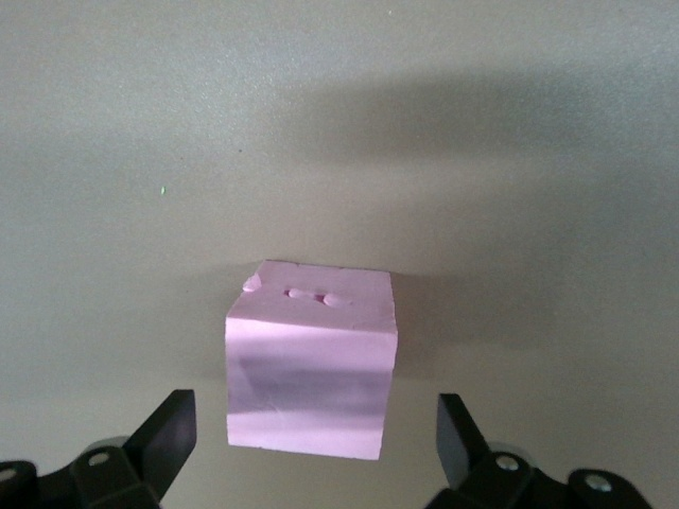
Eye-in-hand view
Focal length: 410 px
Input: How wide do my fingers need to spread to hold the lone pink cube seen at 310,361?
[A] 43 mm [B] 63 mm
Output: B
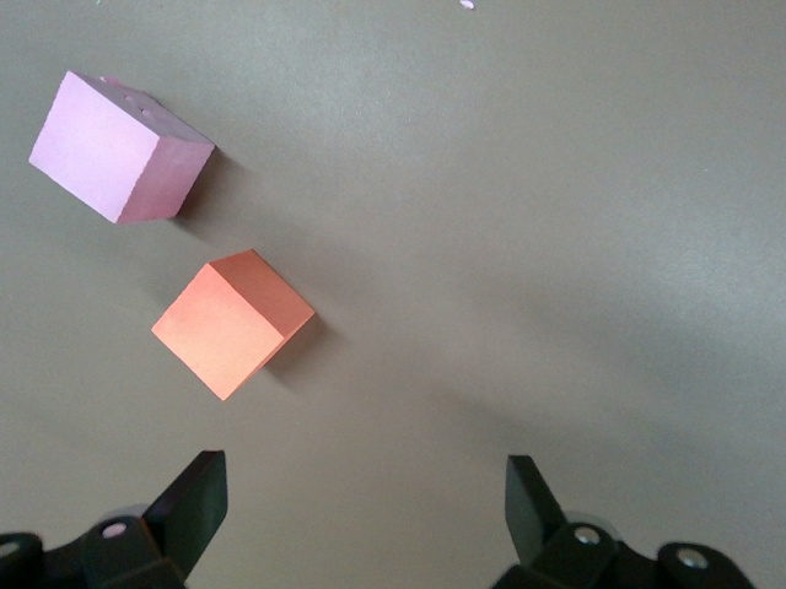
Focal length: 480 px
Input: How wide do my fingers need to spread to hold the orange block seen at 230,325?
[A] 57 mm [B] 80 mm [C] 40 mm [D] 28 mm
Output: B
